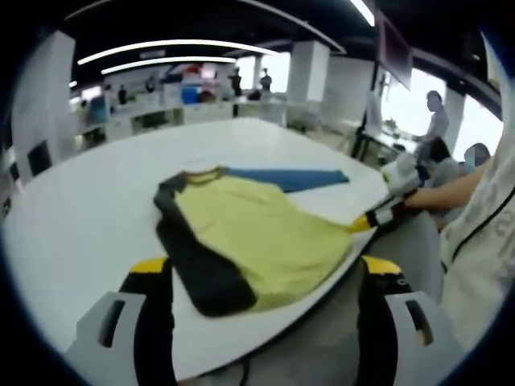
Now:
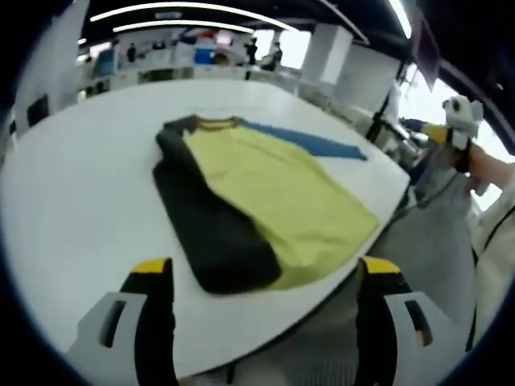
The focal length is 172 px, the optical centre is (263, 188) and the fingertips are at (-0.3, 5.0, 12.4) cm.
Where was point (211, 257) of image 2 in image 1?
[205, 290]
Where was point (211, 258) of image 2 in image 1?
[205, 291]
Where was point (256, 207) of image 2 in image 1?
[237, 251]
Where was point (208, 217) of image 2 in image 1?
[202, 261]
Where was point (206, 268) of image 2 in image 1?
[201, 297]
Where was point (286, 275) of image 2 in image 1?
[261, 301]
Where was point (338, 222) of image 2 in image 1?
[310, 253]
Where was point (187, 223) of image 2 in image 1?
[185, 268]
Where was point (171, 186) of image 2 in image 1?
[173, 237]
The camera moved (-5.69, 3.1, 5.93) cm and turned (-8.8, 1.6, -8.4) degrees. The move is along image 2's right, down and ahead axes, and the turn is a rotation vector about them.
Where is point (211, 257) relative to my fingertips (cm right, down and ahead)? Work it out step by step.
Match in image 1: (205, 290)
Lens distortion: too large to triangulate
Estimated depth ≈ 15.6 cm
Right of the camera ≈ -5.2 cm
Down from the camera ≈ 7.0 cm
From the fingertips = (right, down, depth) - fingertips = (-5.2, 7.0, 15.6) - (-0.3, 5.0, 12.4) = (-4.9, 2.0, 3.2) cm
Between the fingers? no
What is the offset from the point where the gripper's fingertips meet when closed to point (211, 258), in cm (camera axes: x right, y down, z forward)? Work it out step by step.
Match in image 1: (205, 291)
Lens distortion: too large to triangulate
Estimated depth ≈ 15.5 cm
Right of the camera ≈ -5.2 cm
Down from the camera ≈ 7.0 cm
From the fingertips = (right, down, depth) - fingertips = (-5.2, 7.0, 15.5) - (-0.3, 5.0, 12.4) = (-4.9, 2.0, 3.1) cm
Between the fingers? no
